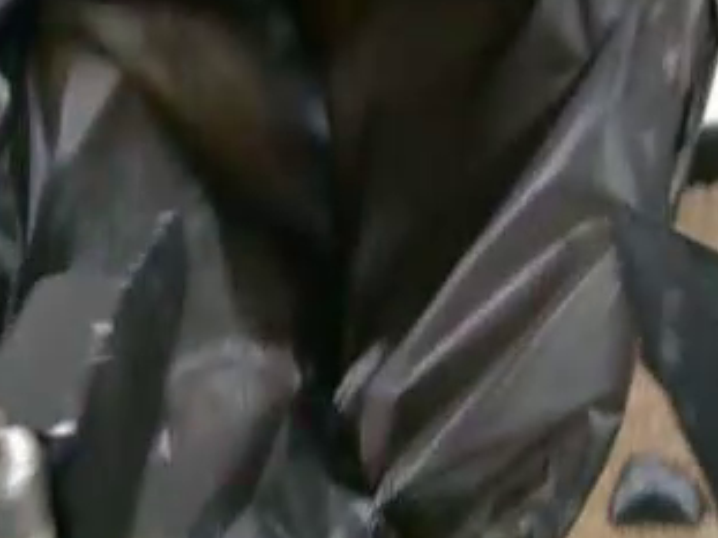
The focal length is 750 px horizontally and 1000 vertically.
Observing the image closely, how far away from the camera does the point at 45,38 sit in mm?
238

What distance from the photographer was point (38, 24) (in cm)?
24.5

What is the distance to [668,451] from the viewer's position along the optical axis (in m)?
0.596

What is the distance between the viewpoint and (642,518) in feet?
1.908

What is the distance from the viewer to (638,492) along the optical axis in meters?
0.583
